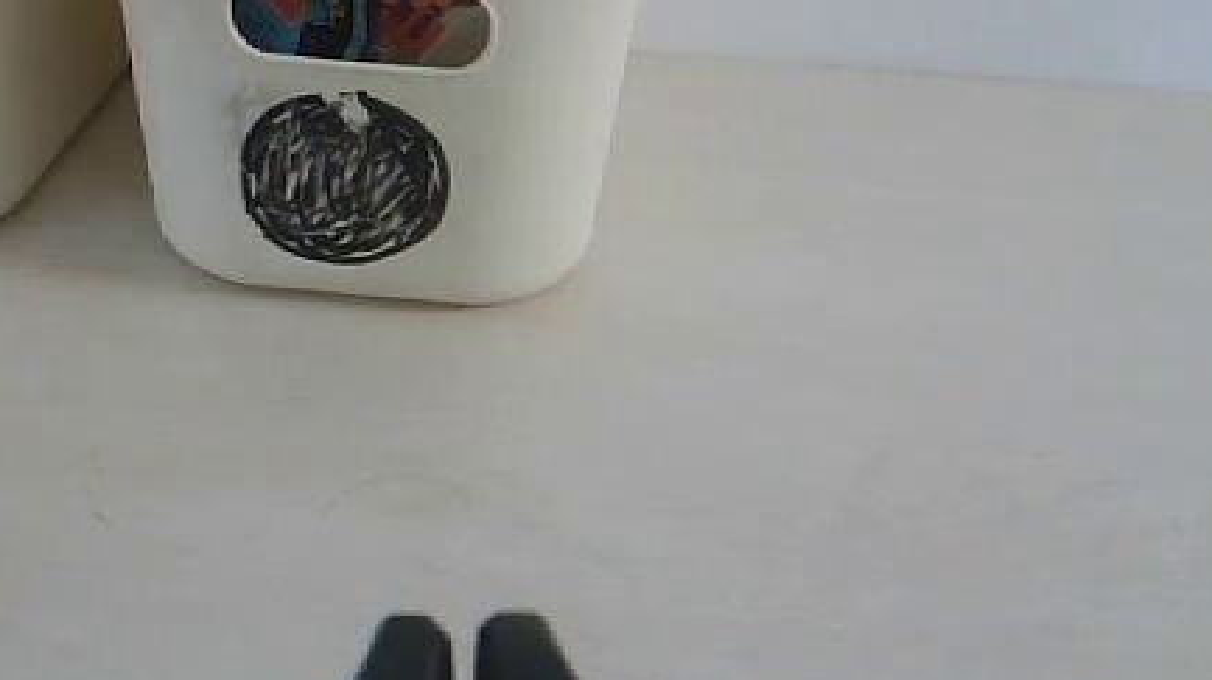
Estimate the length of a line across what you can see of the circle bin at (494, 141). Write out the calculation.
Actual span: about 15.6 cm
Edge pixels: (127, 16), (633, 16)
Span in pixels = 633 - 127 = 506 px
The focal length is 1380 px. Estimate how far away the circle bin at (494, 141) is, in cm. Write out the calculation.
Depth = focal length * actual span / span in pixels = 1380 * 15.6 / 506 = 42.5 cm
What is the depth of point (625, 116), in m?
0.607
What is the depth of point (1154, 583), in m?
0.387
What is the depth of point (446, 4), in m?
0.489
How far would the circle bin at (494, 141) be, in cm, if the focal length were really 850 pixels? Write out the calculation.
Depth = focal length * actual span / span in pixels = 850 * 15.6 / 506 = 26.2 cm
